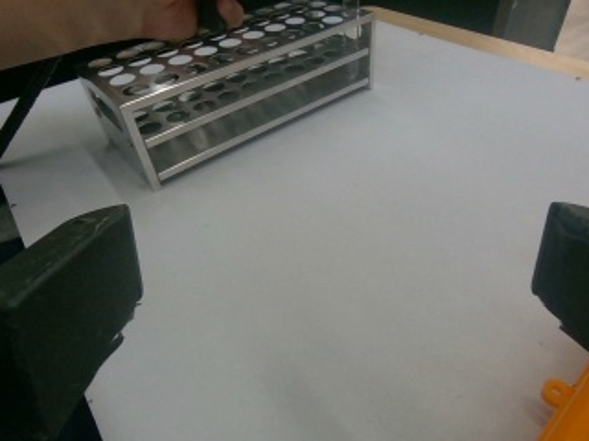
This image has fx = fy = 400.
Checking: how far is the spot at pixel (496,56) from my camera right now?
About 45.0 cm
Is the spot at pixel (76,368) nearer to the camera than the spot at pixel (398,92), or the other way round?
The spot at pixel (76,368)
Is the spot at pixel (240,357) nearer to the camera than the spot at pixel (181,272), or the other way round?
The spot at pixel (240,357)
i need the depth for the spot at pixel (214,267)
About 25.2 cm
Quick one: depth of the spot at pixel (135,414)?
About 18.9 cm
